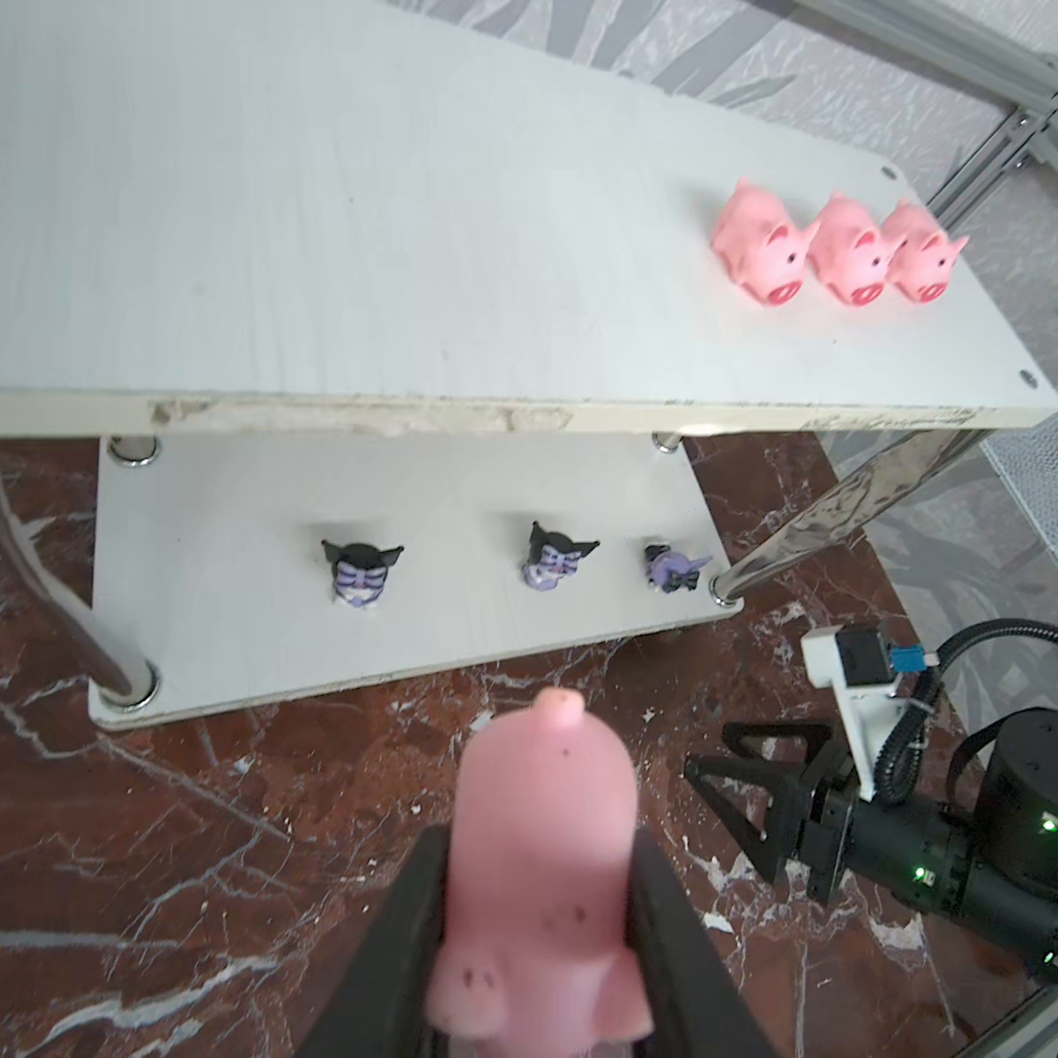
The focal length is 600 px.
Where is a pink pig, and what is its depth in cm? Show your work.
Pixel: (536, 986)
Edges: (447, 879), (630, 868)
Apparent size = √((630 - 447)² + (879 - 868)²) = 183 px
Actual size ≈ 2.4 cm
Distance = focal length · actual size / apparent size = 600 · 2.4 / 183 = 7.9 cm
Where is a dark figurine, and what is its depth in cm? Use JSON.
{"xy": [360, 563], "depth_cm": 38.4}
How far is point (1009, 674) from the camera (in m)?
0.695
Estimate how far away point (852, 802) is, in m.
0.331
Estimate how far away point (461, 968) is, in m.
0.074
